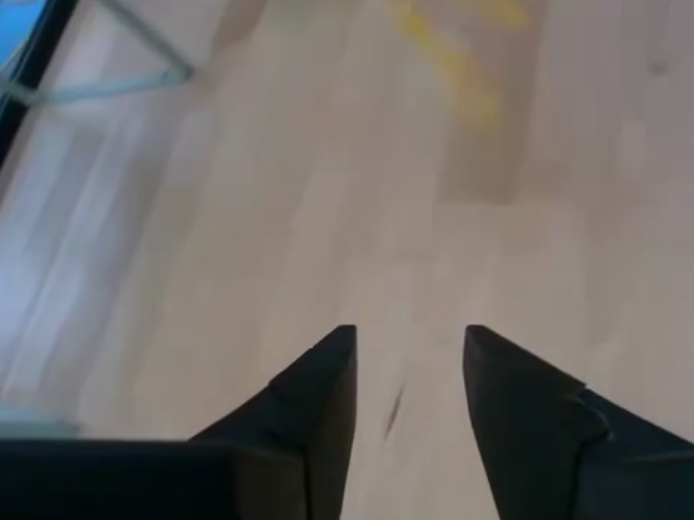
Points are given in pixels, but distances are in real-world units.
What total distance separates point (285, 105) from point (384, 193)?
12.1cm

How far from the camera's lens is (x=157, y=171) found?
40.4 cm

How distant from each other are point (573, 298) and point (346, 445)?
0.188m

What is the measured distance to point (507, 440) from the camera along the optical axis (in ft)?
0.259

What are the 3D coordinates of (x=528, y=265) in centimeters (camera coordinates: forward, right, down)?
(25.1, 9.7, 0.3)

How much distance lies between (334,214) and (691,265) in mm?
198

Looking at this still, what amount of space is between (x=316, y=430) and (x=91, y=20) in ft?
2.033

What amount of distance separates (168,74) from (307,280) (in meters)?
0.264

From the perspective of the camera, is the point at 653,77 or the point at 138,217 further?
the point at 138,217

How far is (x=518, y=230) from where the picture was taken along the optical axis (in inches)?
10.22

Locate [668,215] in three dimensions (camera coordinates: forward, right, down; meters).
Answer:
(0.230, 0.159, -0.022)

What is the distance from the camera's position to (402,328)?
26.9cm

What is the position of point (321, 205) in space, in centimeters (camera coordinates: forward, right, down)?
(32.2, -1.7, -3.7)

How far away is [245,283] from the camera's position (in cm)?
32.7

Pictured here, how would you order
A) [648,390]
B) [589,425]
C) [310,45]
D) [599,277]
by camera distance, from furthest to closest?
[310,45], [599,277], [648,390], [589,425]

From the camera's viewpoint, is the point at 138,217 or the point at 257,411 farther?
the point at 138,217

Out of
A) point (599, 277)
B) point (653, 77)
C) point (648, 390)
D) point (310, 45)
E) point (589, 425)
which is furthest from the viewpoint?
point (310, 45)

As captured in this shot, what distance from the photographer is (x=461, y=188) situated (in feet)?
0.926

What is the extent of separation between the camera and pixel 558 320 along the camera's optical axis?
236 millimetres

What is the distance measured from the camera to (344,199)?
31.5cm

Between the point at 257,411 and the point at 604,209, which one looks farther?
the point at 604,209

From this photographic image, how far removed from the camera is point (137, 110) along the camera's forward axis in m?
0.444

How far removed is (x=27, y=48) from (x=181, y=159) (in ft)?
0.977
